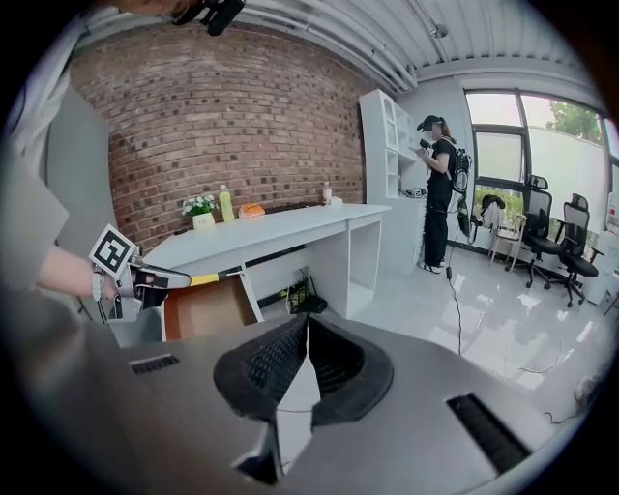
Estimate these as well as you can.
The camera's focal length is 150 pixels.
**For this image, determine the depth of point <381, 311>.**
Maybe 96.3 centimetres.

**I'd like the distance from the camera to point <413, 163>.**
170.6 centimetres or so.

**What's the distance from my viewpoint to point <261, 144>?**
Close to 85.8 centimetres.

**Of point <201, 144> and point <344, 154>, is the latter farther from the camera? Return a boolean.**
true

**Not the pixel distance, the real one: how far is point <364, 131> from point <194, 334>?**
The distance is about 198.1 centimetres.

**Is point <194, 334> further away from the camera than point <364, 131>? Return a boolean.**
false

